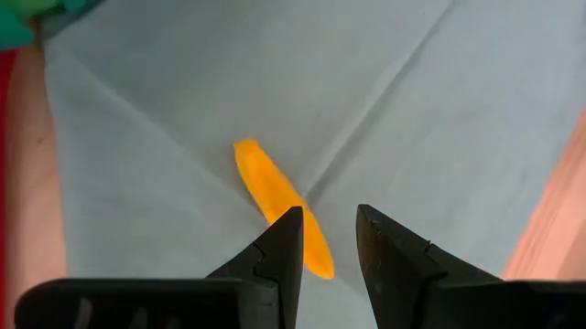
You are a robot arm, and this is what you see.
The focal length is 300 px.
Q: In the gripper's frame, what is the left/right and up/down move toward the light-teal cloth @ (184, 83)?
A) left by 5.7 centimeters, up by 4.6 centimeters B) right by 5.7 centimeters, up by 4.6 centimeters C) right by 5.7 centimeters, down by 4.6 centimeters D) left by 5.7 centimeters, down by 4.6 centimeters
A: A) left by 5.7 centimeters, up by 4.6 centimeters
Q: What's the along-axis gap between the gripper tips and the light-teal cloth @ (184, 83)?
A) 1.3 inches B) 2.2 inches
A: A) 1.3 inches
